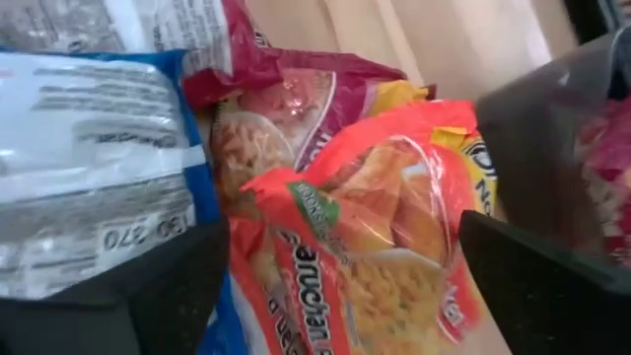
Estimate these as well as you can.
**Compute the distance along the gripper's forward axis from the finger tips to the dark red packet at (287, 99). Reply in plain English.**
For the fingertips to be even with the dark red packet at (287, 99), the arm must advance 4.3 centimeters.

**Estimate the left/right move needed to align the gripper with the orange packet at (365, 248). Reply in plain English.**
The side offset from the fingertips to the orange packet at (365, 248) works out to 0.6 centimeters right.

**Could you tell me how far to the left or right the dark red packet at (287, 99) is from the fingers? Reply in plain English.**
Lining my fingers up with the dark red packet at (287, 99) takes a sideways move of 2.2 centimeters left.

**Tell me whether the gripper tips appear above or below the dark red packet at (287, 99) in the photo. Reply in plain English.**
The gripper tips appear below the dark red packet at (287, 99) in the photo.

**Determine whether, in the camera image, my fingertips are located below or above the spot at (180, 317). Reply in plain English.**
The fingertips appear above the spot at (180, 317) in the camera image.

